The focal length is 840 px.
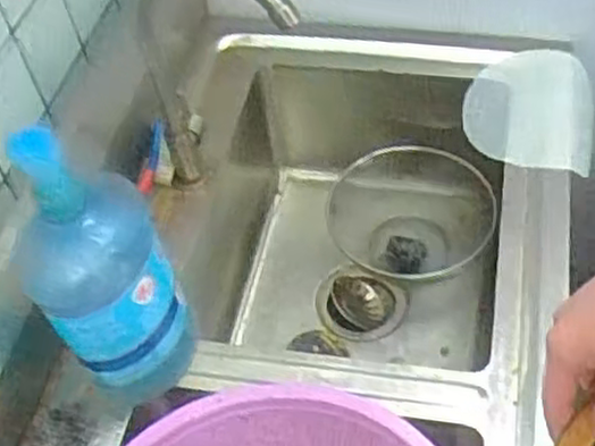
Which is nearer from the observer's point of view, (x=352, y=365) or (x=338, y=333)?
(x=352, y=365)

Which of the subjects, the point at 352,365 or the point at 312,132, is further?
the point at 312,132

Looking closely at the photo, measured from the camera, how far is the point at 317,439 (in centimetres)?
78.6

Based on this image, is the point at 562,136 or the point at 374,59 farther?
the point at 374,59

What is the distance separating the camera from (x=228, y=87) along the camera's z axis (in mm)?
1142

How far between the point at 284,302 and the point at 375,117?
277 millimetres

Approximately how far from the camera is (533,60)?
99.2cm

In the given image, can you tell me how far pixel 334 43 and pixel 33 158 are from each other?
1.886ft

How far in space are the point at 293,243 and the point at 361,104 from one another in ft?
0.672

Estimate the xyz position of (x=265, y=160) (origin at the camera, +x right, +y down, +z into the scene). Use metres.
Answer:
(-0.047, -0.092, 1.247)

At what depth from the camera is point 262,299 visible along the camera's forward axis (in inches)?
42.79

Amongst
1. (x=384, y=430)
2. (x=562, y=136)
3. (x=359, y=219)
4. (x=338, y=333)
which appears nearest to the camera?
(x=384, y=430)

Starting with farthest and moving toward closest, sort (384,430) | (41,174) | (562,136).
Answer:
1. (562,136)
2. (384,430)
3. (41,174)

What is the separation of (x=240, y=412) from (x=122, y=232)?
204mm

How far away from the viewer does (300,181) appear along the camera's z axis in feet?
3.909

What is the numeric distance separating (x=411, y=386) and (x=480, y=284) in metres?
0.328

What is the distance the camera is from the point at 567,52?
1010 millimetres

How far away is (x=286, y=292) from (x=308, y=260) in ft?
0.173

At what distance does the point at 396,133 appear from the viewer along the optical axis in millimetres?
1156

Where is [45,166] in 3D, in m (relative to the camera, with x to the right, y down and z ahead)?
(-0.176, -0.040, 0.608)

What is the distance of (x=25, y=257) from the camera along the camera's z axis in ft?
2.070

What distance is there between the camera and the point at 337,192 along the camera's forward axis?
3.800 feet

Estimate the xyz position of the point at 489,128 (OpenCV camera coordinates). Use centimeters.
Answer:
(21.7, -10.6, 93.9)
